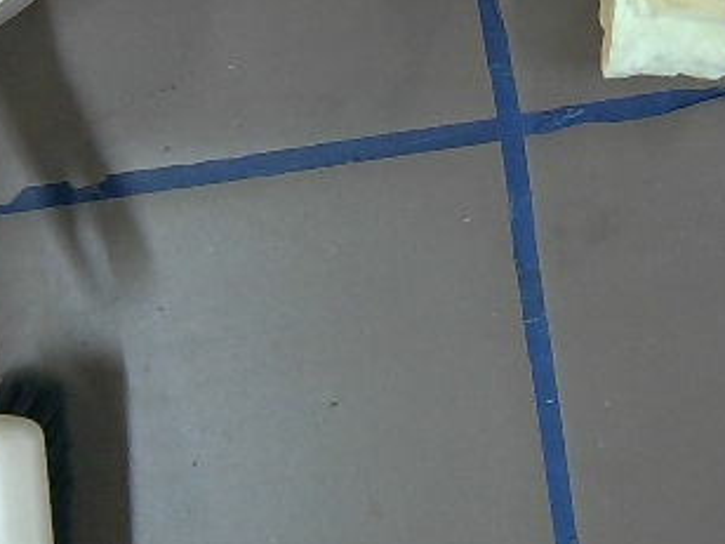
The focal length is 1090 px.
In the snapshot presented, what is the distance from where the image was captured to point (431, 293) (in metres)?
0.47

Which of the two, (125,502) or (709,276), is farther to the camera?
(125,502)

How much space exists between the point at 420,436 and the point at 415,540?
0.156ft

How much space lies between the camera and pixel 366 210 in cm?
47.0

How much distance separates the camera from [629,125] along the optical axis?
0.45 metres

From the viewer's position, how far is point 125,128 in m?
0.47

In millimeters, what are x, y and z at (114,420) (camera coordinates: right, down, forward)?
(-108, 65, 498)

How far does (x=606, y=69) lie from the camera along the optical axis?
1.377ft

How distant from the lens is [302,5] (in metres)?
0.46

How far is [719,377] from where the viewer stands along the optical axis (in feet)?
1.54

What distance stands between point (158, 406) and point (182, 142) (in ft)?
0.38

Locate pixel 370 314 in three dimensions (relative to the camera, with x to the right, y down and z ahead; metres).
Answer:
(0.004, 0.018, 0.479)

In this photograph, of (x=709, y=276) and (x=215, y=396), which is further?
(x=215, y=396)

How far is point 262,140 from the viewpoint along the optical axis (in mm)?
469

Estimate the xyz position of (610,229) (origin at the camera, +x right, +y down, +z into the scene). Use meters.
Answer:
(0.106, -0.018, 0.462)

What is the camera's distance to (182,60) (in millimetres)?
466

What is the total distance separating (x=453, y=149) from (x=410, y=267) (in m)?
0.05

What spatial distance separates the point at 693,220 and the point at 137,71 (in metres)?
0.24

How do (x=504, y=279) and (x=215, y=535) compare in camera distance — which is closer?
(x=504, y=279)

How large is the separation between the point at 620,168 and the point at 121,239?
0.22 metres

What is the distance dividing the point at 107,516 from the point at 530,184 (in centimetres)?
23.9
